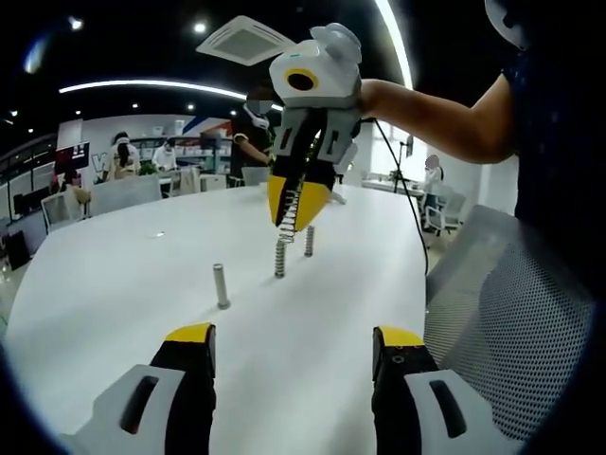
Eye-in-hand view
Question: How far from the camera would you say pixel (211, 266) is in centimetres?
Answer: 31.8 cm

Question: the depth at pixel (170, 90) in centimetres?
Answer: 301.3 cm

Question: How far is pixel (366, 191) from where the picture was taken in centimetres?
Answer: 153.7 cm

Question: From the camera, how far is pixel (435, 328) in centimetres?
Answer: 22.0 cm

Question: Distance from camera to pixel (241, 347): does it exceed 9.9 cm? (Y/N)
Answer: Y

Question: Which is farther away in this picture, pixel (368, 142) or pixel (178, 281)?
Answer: pixel (368, 142)

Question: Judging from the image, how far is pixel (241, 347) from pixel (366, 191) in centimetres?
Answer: 156.4 cm

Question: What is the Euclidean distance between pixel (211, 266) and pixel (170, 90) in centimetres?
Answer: 517.8 cm

